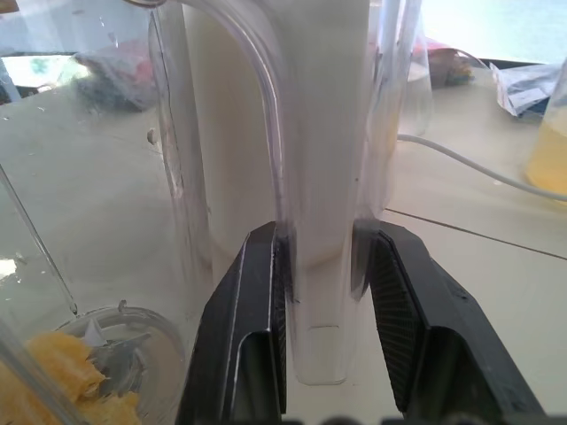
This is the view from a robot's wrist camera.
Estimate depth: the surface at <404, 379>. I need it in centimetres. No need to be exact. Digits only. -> 7
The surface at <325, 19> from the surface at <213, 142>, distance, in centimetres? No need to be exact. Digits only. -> 5
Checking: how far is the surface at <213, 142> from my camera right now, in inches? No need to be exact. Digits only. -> 4
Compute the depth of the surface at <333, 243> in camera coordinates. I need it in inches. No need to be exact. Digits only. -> 3
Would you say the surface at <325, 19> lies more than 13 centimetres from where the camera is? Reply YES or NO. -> NO
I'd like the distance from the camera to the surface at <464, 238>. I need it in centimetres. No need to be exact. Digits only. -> 23
